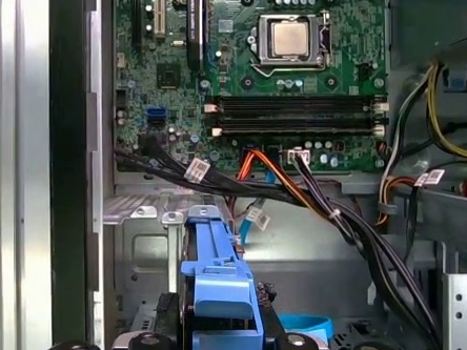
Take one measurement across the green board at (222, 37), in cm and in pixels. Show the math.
Actual size: about 24.3 cm
Edge pixels: (116, 36), (384, 41)
Apparent size = sqrt((384 - 116)^2 + (41 - 36)^2) = 268 px
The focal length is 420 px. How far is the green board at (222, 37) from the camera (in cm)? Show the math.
Distance = focal length * actual size / apparent size = 420 * 24.3 / 268 = 38.1 cm
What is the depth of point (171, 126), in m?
0.373
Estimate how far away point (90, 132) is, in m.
0.224
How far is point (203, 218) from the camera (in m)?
0.214
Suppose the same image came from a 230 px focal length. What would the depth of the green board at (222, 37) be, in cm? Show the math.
Distance = focal length * actual size / apparent size = 230 * 24.3 / 268 = 20.9 cm
